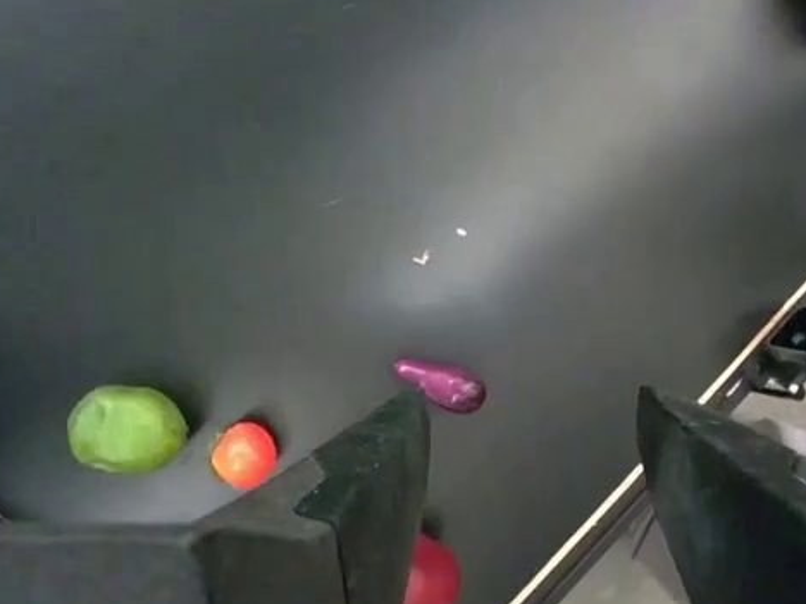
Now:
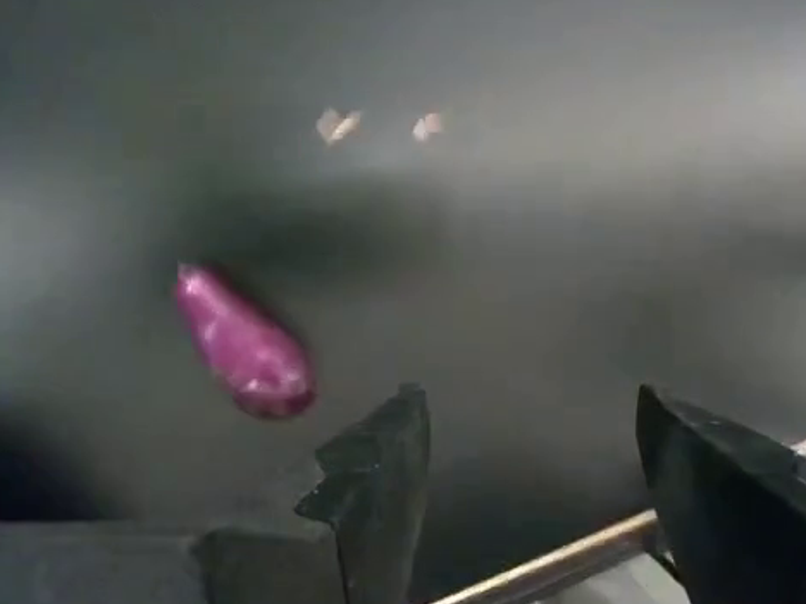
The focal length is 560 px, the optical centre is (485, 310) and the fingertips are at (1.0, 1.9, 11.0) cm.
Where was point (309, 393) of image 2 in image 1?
[482, 390]
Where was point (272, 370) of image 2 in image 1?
[458, 387]
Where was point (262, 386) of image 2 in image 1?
[458, 396]
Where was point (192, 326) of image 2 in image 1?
[413, 386]
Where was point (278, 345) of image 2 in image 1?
[456, 374]
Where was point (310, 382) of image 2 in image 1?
[481, 385]
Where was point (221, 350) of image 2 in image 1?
[431, 389]
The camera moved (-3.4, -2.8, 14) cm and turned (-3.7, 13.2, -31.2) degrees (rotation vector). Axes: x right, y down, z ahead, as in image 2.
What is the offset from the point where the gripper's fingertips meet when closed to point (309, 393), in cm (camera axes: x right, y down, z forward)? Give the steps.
Match in image 1: (482, 390)
Lens distortion: small
Without the rotation = (482, 390) rotated by (3.7, -13.2, 31.2) degrees = (324, 309)
Disparity in y = 309 - 393 = -84 px
Pixels from centre = 309 - 310 = -1 px
Depth = (focal length * move down - pixels from centre * move ahead) / disparity = (560 * (-2.8) - (-1) * 14) / (-84) = (-1568 - (-14)) / (-84) = -1554 / (-84) = 18.5 cm
Right of the camera = (x - centre x) * depth / focal length = (309 - 485) * 18.5 / 560 = -5.8 cm
Down from the camera = (y - centre y) * depth / focal length = (393 - 310) * 18.5 / 560 = 2.7 cm
From the fingertips = (right, down, depth) - fingertips = (-5.8, 2.7, 18.5) - (1.0, 1.9, 11.0) = (-6.8, 0.8, 7.5) cm
Is that point where the fingertips would close? no
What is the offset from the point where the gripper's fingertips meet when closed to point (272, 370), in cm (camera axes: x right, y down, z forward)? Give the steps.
Match in image 1: (458, 387)
Lens distortion: small
Without the rotation = (458, 387) rotated by (3.7, -13.2, 31.2) degrees = (303, 293)
Disparity in y = 293 - 370 = -77 px
Pixels from centre = 293 - 310 = -17 px
Depth = (focal length * move down - pixels from centre * move ahead) / disparity = (560 * (-2.8) - (-17) * 14) / (-77) = (-1568 - (-238)) / (-77) = -1330 / (-77) = 17.3 cm
Right of the camera = (x - centre x) * depth / focal length = (272 - 485) * 17.3 / 560 = -6.6 cm
Down from the camera = (y - centre y) * depth / focal length = (370 - 310) * 17.3 / 560 = 1.9 cm
From the fingertips = (right, down, depth) - fingertips = (-6.6, 1.9, 17.3) - (1.0, 1.9, 11.0) = (-7.6, 0.0, 6.3) cm
Is that point where the fingertips would close? no
